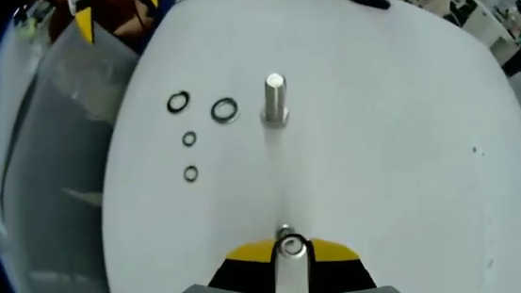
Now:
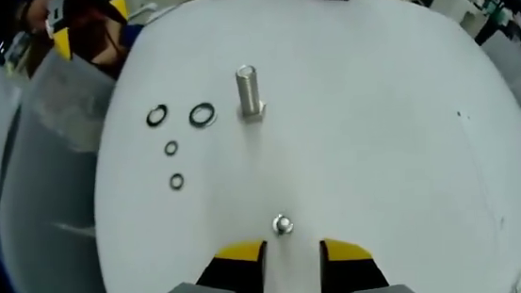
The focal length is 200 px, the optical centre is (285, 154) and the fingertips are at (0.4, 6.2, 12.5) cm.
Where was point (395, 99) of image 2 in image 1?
[416, 125]
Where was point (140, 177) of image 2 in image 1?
[155, 163]
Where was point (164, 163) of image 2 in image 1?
[180, 153]
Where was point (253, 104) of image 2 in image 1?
[278, 112]
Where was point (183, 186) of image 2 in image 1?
[197, 179]
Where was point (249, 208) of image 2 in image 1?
[259, 211]
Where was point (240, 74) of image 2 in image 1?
[270, 83]
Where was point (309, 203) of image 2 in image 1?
[318, 214]
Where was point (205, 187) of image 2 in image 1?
[218, 184]
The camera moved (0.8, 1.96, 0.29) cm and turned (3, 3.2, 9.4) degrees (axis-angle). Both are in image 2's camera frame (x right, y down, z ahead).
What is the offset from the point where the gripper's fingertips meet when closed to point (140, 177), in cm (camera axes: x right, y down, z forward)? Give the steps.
Same point in image 1: (155, 163)
Lens distortion: large, but it has little effect on this depth
Corrected for the turn = (155, 163) rotated by (-3, -3.2, -9.4) degrees = (142, 197)
Disparity in y = 197 - 177 = 20 px
Pixels from centre = 197 - 154 = 43 px
Depth = (focal length · move down - pixels from centre · move ahead) / disparity = (200 · 1.96 - 43 · 0.29) / 20 = (392 - 12.47) / 20 = 379.53 / 20 = 19.0 cm
Right of the camera ≈ -17.1 cm
Down from the camera ≈ 2.8 cm
Offset = (right, down, depth) - fingertips = (-17.1, 2.8, 19.0) - (0.4, 6.2, 12.5) = (-17.5, -3.4, 6.5) cm
Would closing now pinch that exact spot? no
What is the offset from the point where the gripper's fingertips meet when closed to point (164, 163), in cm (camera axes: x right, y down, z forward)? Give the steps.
Same point in image 1: (180, 153)
Lens distortion: large, but it has little effect on this depth
Corrected for the turn = (180, 153) rotated by (-3, -3.2, -9.4) degrees = (167, 182)
Disparity in y = 182 - 163 = 19 px
Pixels from centre = 182 - 154 = 28 px
Depth = (focal length · move down - pixels from centre · move ahead) / disparity = (200 · 1.96 - 28 · 0.29) / 19 = (392 - 8.12) / 19 = 383.88 / 19 = 20.2 cm
Right of the camera ≈ -14.1 cm
Down from the camera ≈ 1.1 cm
Offset = (right, down, depth) - fingertips = (-14.1, 1.1, 20.2) - (0.4, 6.2, 12.5) = (-14.5, -5.1, 7.7) cm
Would closing now pinch that exact spot? no
